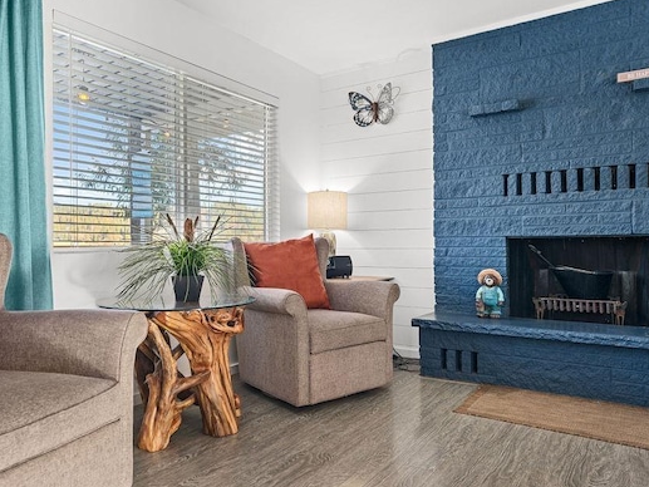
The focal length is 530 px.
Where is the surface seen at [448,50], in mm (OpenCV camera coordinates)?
(902, -1405, 3869)

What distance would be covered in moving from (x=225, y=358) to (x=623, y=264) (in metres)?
2.63

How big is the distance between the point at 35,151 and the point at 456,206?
274cm

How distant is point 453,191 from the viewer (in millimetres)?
3867

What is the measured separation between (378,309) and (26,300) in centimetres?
186

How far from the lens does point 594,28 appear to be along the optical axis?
3.38m

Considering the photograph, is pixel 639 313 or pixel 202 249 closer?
pixel 202 249

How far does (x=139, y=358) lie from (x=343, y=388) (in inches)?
43.2

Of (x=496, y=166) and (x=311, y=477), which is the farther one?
(x=496, y=166)

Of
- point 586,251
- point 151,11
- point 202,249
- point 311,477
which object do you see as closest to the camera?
point 311,477

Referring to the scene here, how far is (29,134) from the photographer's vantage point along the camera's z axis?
2.31m

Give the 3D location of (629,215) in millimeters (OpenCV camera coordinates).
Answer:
(1848, -172, 3284)

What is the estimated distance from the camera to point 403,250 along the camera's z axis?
415 centimetres

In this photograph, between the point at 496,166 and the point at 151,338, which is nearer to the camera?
the point at 151,338

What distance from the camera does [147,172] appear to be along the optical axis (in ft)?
9.88

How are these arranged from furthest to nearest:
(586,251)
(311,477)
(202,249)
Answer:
(586,251)
(202,249)
(311,477)

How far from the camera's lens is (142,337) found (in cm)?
177

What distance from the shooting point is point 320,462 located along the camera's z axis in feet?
7.07

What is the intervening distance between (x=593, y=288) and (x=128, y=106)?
3.08 metres

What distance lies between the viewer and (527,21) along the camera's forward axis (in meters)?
3.58

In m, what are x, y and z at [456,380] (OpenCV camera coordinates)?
(0.84, 0.88, 3.42)

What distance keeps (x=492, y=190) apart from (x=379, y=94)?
1.21m

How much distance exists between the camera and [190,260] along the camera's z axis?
7.92ft
